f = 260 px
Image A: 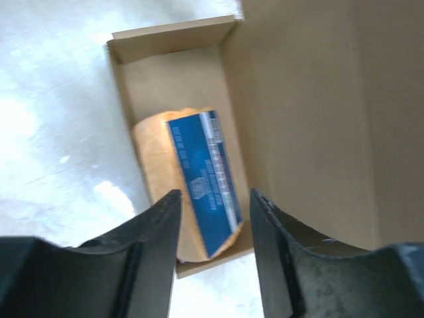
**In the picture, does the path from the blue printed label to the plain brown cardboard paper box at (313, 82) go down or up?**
Up.

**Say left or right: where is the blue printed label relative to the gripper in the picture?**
Left.

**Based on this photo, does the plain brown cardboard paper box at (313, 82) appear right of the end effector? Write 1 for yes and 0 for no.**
1

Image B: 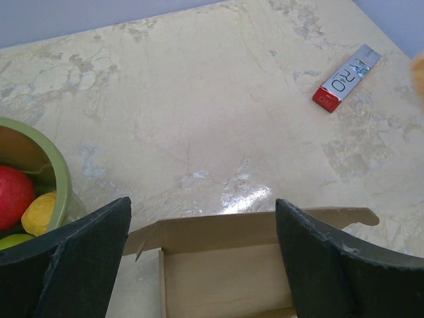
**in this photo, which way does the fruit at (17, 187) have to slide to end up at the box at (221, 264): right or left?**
Right.

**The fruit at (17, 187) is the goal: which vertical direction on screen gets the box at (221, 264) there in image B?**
Up.

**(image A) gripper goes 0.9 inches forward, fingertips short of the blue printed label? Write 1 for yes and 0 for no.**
1

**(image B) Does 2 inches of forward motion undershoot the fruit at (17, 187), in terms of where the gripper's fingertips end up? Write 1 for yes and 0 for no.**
1

